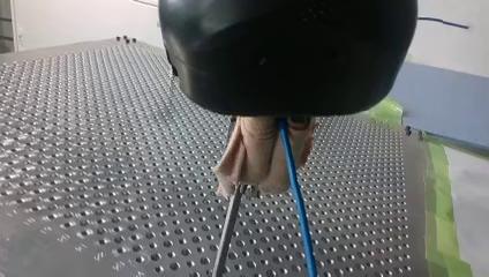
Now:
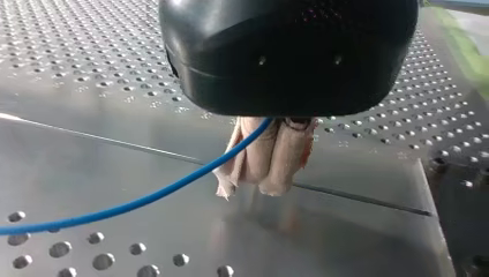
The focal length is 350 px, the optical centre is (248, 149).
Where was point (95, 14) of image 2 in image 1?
[110, 134]
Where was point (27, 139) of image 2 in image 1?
out of view
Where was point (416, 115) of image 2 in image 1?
out of view
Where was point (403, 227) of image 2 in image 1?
out of view
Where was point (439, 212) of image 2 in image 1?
out of view
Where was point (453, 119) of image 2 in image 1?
out of view
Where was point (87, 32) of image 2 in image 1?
[94, 159]
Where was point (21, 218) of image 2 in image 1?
out of view
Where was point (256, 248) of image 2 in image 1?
out of view
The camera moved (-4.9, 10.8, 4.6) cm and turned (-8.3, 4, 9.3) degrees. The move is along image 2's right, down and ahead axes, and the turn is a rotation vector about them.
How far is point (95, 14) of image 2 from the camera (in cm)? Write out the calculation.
In image 1: (110, 134)
Lens distortion: small
With the camera's turn undone = (110, 134) rotated by (8.3, -4, -9.3) degrees = (74, 107)
Disparity in y = 107 - 14 = 93 px
Pixels from centre = 107 - 149 = -42 px
Depth = (focal length · move down - pixels from centre · move ahead) / disparity = (350 · 10.8 - (-42) · 4.6) / 93 = (3780 - (-193.2)) / 93 = 3973.2 / 93 = 42.7 cm
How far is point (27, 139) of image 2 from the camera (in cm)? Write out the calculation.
In image 1: out of view, so can't triangulate
Depth by eye ≈ 21.0 cm
